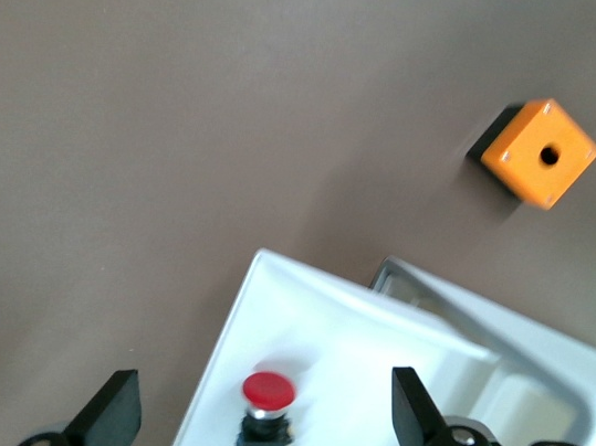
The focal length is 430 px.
For a 2 centimeters opening, is the button narrow enough? (yes/no) Answer: No.
Between the button and the orange box, which is at greater depth? Answer: The orange box.
